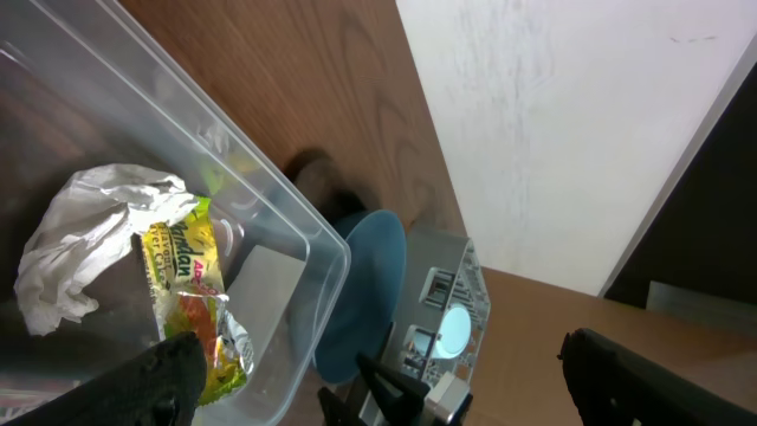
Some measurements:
How close are the fingertips to the blue plate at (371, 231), distance-wise?
about 38.2 centimetres
